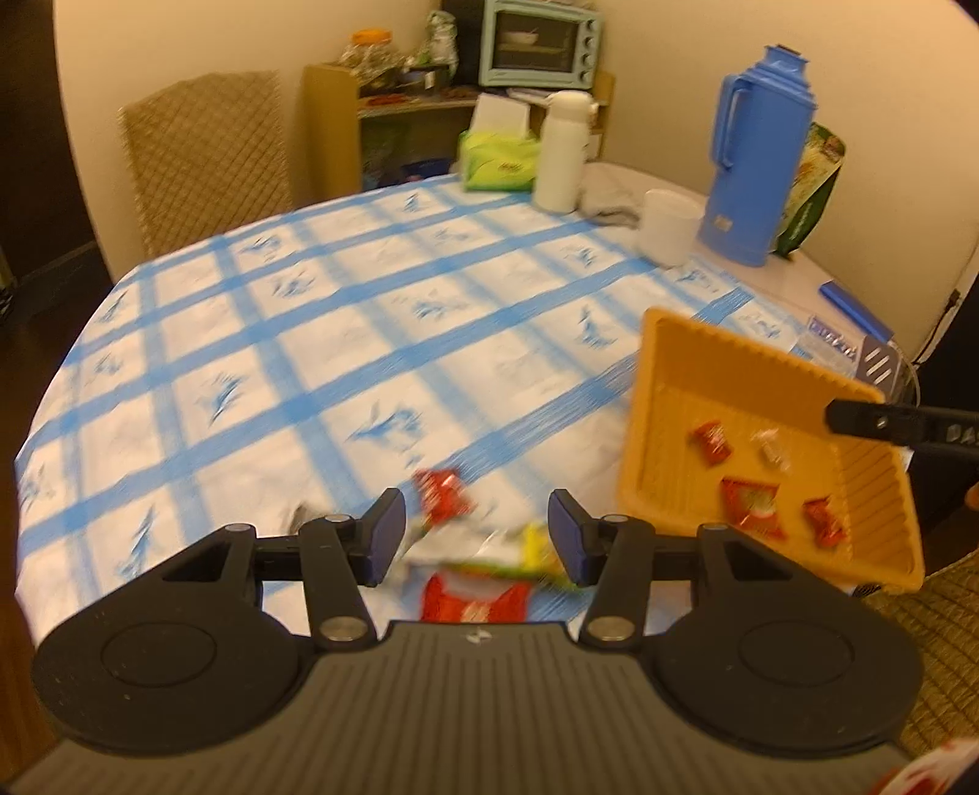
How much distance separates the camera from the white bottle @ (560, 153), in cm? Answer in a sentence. From the lens, the white bottle @ (560, 153) is about 58.1 centimeters away.
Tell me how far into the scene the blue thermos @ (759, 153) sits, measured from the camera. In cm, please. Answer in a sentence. The blue thermos @ (759, 153) has a depth from the camera of 50.0 centimeters.
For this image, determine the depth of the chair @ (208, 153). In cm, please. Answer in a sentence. Seen from the camera, the chair @ (208, 153) lies at a depth of 89.6 centimeters.
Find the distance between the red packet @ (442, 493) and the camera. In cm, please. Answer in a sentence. From where the picture was taken, the red packet @ (442, 493) is about 29.2 centimeters away.
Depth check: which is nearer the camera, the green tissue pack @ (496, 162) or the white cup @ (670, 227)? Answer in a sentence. Between the green tissue pack @ (496, 162) and the white cup @ (670, 227), the lens is nearest to the white cup.
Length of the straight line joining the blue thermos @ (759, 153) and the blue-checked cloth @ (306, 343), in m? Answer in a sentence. As the crow flies, the blue thermos @ (759, 153) to the blue-checked cloth @ (306, 343) is 0.645 meters.
